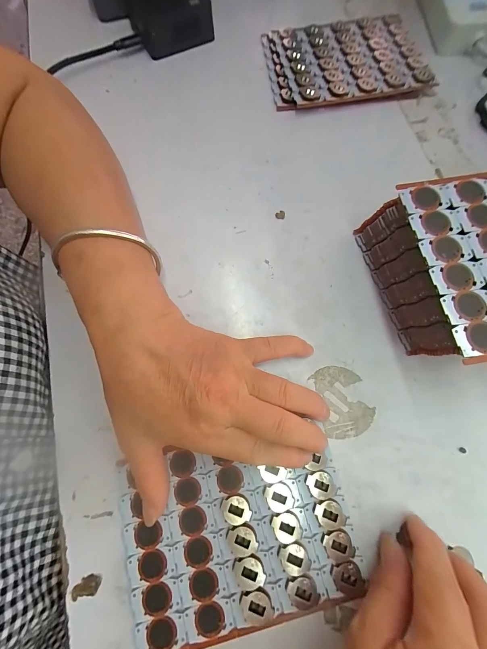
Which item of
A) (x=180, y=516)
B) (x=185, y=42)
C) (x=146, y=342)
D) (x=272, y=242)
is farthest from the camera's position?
(x=185, y=42)

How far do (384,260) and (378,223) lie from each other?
0.03 meters

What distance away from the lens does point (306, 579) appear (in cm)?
17.4

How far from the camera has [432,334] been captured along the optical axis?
0.19m

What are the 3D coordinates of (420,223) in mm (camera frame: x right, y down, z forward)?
(109, -62, 167)

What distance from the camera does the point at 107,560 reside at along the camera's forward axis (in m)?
0.18

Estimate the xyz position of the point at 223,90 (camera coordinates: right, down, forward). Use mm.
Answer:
(-28, -327, 381)

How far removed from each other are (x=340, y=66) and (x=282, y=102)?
72mm

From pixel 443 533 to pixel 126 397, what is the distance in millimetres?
223

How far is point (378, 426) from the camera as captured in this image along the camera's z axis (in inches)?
7.99

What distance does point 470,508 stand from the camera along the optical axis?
187 millimetres

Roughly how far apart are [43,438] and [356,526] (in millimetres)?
227

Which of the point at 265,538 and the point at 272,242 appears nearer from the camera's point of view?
the point at 265,538

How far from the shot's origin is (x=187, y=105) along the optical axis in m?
0.40

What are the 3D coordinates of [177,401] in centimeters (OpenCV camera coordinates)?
(-3.8, 4.5, 15.8)

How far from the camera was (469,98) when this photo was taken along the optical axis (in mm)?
279

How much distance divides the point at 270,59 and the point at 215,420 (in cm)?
38.3

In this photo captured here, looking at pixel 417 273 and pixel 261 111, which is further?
pixel 261 111

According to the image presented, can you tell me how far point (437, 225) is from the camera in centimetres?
16.6

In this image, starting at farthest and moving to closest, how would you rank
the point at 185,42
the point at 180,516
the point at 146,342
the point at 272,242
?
1. the point at 185,42
2. the point at 272,242
3. the point at 180,516
4. the point at 146,342

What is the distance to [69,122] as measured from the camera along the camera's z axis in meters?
0.19

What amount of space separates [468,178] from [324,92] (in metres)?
0.18
